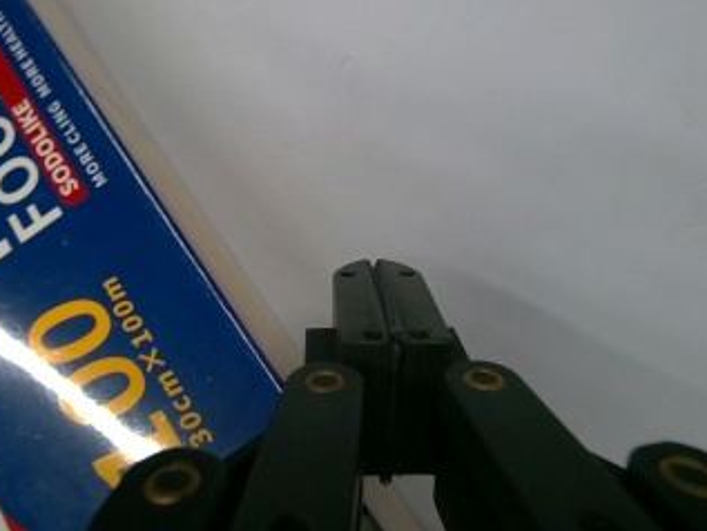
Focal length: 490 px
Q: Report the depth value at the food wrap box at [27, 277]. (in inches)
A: 5.5 inches
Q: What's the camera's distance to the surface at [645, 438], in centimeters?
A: 15.9 centimeters
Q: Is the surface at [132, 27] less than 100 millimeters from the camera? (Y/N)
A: N
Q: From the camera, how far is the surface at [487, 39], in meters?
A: 0.189 meters
